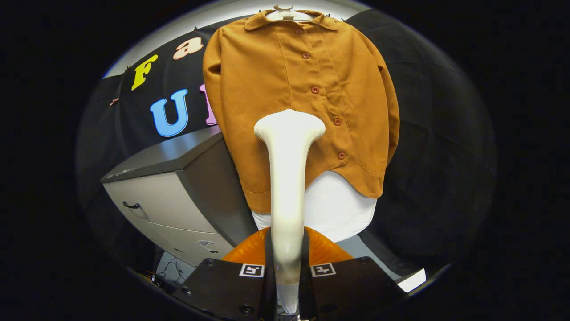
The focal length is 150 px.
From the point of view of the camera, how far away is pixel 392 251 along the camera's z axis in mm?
559

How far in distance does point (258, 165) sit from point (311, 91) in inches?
7.80

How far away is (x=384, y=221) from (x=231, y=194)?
86.6cm

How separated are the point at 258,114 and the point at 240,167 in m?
0.126

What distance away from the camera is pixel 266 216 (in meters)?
0.336

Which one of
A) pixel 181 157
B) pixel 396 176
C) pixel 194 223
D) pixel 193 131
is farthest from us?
pixel 193 131

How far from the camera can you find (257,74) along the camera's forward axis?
22.7 centimetres

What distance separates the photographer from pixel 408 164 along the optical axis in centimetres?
51.7

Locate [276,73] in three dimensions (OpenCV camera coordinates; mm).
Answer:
(-22, -207, 229)

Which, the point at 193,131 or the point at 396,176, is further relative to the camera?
the point at 193,131

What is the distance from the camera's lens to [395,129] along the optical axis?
0.302m

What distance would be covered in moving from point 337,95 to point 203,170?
287 millimetres

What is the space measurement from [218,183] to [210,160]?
0.170 ft

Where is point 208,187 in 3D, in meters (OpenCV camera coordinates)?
(-0.126, 0.038, 0.204)

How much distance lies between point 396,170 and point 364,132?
1.730 ft

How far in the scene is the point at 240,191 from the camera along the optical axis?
0.349 metres

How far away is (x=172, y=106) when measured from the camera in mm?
607

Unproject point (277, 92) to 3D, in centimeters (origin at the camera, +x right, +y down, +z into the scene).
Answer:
(-2.0, -16.2, 24.4)

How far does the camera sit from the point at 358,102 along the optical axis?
0.250 metres

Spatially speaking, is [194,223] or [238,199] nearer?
[194,223]

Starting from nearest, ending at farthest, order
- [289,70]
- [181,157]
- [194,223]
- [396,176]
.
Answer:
[181,157] < [194,223] < [289,70] < [396,176]

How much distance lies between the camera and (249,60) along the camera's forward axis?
0.212 m

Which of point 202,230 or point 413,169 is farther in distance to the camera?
point 413,169
